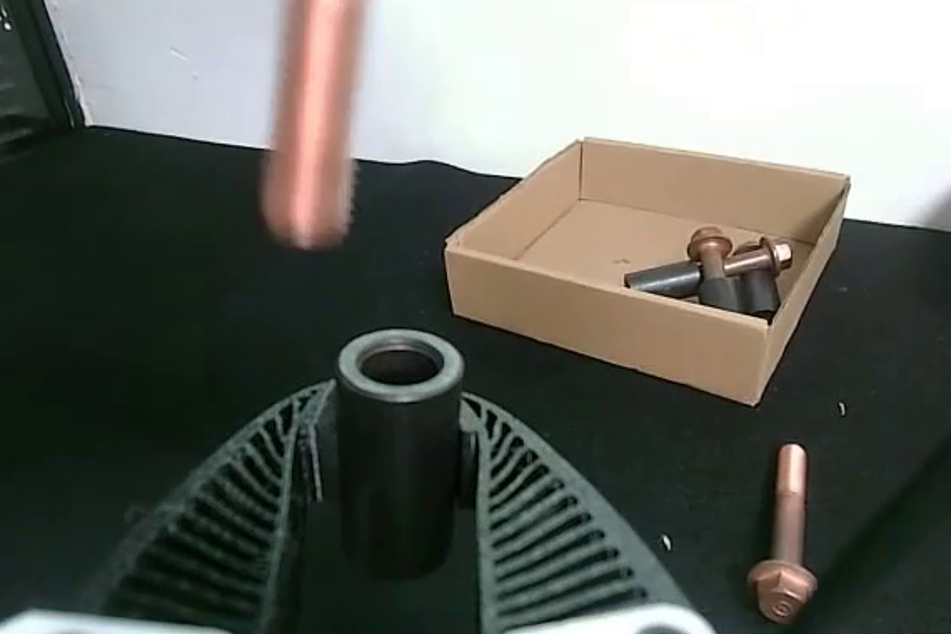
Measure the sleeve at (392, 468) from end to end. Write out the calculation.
Actual size ≈ 4.4 cm
Edge pixels: (388, 579), (398, 329)
Size in pixels = √((398 - 388)² + (579 - 329)²) = 250 px
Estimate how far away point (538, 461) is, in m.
0.11
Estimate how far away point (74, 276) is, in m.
0.47
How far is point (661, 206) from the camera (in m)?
0.45
